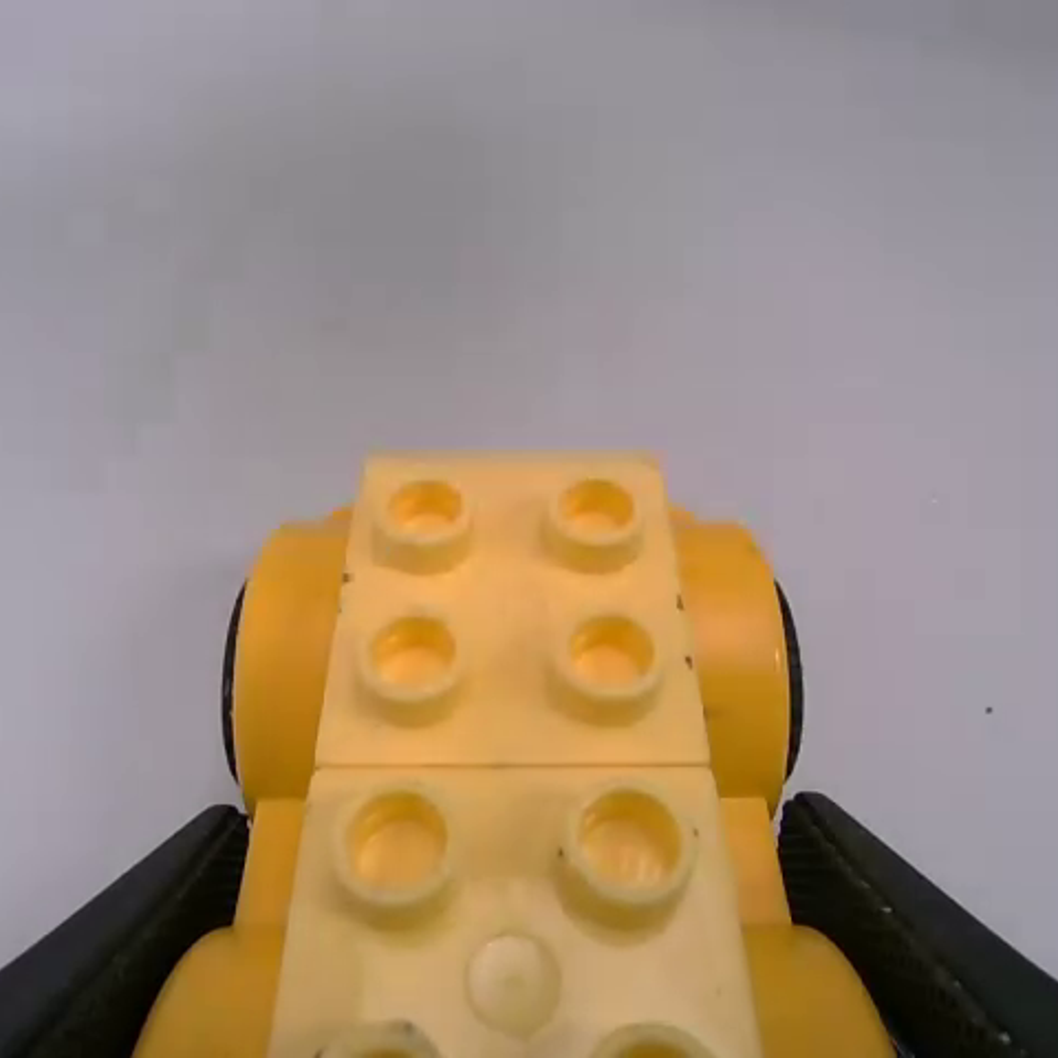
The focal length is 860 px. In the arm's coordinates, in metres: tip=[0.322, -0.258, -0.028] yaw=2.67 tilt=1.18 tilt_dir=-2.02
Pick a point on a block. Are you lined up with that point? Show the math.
Block: pixel (488, 913)
Where the gripper would land, going straight down: (514, 849)
Offset right in the image ≈ 0.000 m
Offset up in the image ≈ -0.017 m
Image right, in the arm's axes = (cos(yaw), sin(yaw)) = (cos(2.67), sin(2.67)) = (-0.891, 0.454)
Image up, in the arm's axes = (-sin(yaw), cos(yaw)) = (-0.454, -0.891)
Move = offset right · image right + offset up · image up = 0.000 · (-0.891, 0.454) + (-0.017) · (-0.454, -0.891) = (0.008, 0.015) m
Goal = tip + move = (0.322, -0.258) + (0.008, 0.015) = (0.330, -0.243) m
Length of the move = √(0.008² + 0.015²) = 0.017 m
Lined up (within 0.02 m)? 0.017 < 0.02, so yes
